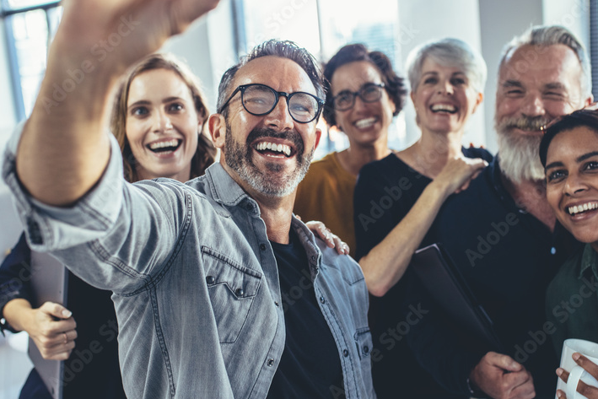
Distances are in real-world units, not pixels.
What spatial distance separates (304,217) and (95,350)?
775 millimetres

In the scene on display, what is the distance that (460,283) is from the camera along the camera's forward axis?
1.34m

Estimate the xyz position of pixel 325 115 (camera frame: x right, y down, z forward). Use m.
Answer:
(0.11, -0.33, 2.22)

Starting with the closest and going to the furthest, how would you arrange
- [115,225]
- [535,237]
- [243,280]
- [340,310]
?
[115,225] → [243,280] → [340,310] → [535,237]

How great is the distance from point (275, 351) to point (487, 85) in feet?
7.13

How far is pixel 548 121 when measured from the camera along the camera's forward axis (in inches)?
64.2

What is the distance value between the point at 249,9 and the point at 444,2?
8.20ft

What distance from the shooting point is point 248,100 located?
1.23 m

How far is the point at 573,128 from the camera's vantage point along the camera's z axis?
1.33 meters

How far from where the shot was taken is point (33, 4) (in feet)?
20.5

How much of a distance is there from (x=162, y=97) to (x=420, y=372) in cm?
111

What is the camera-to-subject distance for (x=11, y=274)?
1687 mm

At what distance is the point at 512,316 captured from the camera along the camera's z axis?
150cm

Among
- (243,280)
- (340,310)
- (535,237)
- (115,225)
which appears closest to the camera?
(115,225)

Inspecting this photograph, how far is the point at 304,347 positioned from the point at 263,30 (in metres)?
4.19

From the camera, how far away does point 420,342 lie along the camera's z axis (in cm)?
155

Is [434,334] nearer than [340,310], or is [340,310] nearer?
[340,310]

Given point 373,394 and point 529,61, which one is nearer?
point 373,394

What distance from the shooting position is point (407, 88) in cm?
241

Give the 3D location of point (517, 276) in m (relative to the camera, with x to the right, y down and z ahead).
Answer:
(0.58, 0.20, 1.51)

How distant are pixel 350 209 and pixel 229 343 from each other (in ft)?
3.31

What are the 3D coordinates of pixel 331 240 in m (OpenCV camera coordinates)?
(0.08, 0.10, 1.41)
